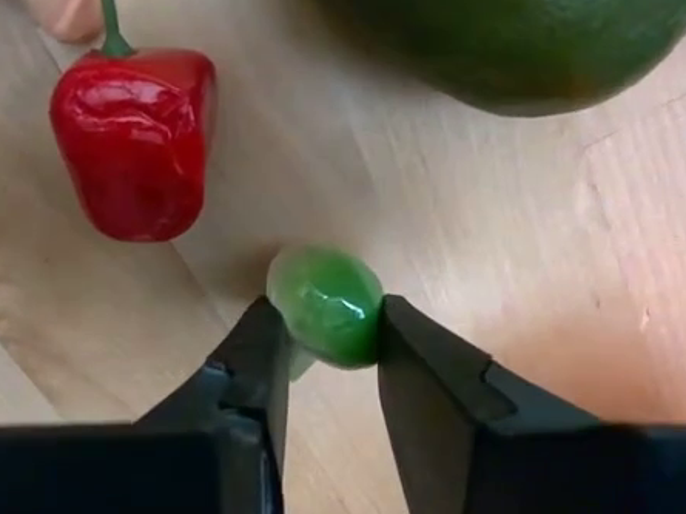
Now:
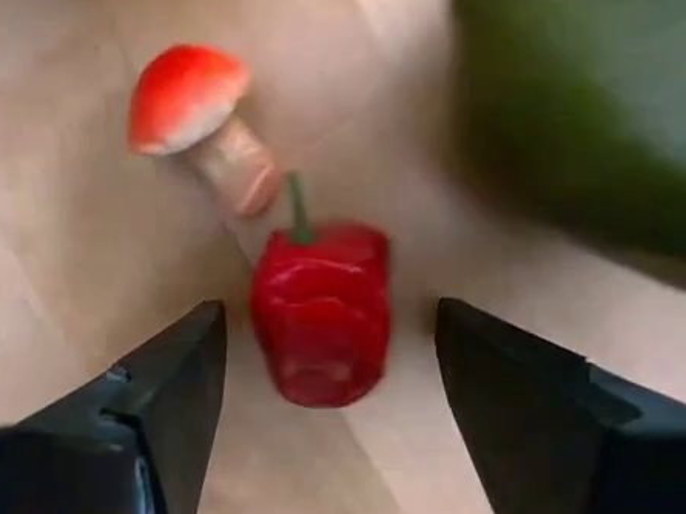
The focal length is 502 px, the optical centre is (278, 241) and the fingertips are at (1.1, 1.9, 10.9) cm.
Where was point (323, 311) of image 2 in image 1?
[130, 127]
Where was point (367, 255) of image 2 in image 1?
[188, 83]
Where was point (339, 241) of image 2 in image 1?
[156, 58]
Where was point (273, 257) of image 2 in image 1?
[79, 67]
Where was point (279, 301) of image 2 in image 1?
[82, 113]
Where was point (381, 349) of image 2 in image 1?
[199, 188]
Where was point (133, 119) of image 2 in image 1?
out of view
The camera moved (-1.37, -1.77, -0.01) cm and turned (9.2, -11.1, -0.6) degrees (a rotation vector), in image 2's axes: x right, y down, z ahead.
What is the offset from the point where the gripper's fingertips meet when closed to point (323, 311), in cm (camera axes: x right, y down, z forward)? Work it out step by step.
Same point in image 1: (130, 127)
Lens distortion: small
Without the rotation = (130, 127) rotated by (-9.2, 11.1, 0.6) degrees = (234, 211)
Parallax in y = 211 − 311 = -100 px
Pixels from centre = 211 − 241 = -30 px
Depth = (focal length × move down − pixels from centre × move ahead) / parallax = (502 × (-1.77) − (-30) × (-0.01)) / (-100) = (-888.54 − 0.3) / (-100) = -888.84 / (-100) = 8.9 cm
Right of the camera = (x − centre x) × depth / focal length = (323 − 278) × 8.9 / 502 = 0.8 cm
Down from the camera = (y − centre y) × depth / focal length = (311 − 241) × 8.9 / 502 = 1.2 cm
Offset = (right, down, depth) − fingertips = (0.8, 1.2, 8.9) − (1.1, 1.9, 10.9) = (-0.3, -0.7, -2.0) cm
Between the fingers? maybe
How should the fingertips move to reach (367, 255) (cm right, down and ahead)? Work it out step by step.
Same point in image 1: (188, 83)
Lens distortion: small
Without the rotation = (188, 83) rotated by (-9.2, 11.1, 0.6) degrees = (289, 170)
Parallax in y = 170 − 255 = -85 px
Pixels from centre = 170 − 241 = -71 px
Depth = (focal length × move down − pixels from centre × move ahead) / parallax = (502 × (-1.77) − (-71) × (-0.01)) / (-85) = (-888.54 − 0.71) / (-85) = -889.25 / (-85) = 10.5 cm
Right of the camera = (x − centre x) × depth / focal length = (367 − 278) × 10.5 / 502 = 1.9 cm
Down from the camera = (y − centre y) × depth / focal length = (255 − 241) × 10.5 / 502 = 0.3 cm
Offset = (right, down, depth) − fingertips = (1.9, 0.3, 10.5) − (1.1, 1.9, 10.9) = (0.8, -1.6, -0.4) cm
Between the fingers? maybe
